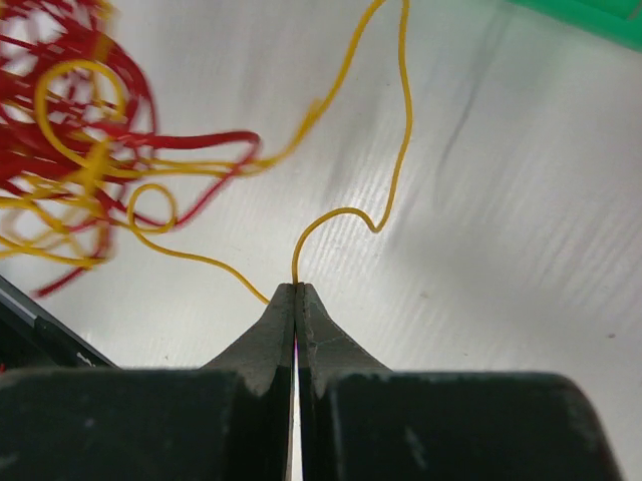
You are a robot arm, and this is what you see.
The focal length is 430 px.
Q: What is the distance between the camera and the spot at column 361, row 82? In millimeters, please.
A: The spot at column 361, row 82 has a depth from the camera of 186 millimeters.
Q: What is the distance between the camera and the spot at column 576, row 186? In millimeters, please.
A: The spot at column 576, row 186 has a depth from the camera of 164 millimeters.
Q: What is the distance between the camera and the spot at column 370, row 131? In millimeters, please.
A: The spot at column 370, row 131 has a depth from the camera of 189 millimeters.
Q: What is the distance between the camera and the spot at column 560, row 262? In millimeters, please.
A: The spot at column 560, row 262 has a depth from the camera of 171 millimeters.
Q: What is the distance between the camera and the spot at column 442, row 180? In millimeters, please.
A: The spot at column 442, row 180 has a depth from the camera of 182 millimeters.
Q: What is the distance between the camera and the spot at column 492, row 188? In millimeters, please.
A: The spot at column 492, row 188 has a depth from the camera of 175 millimeters.
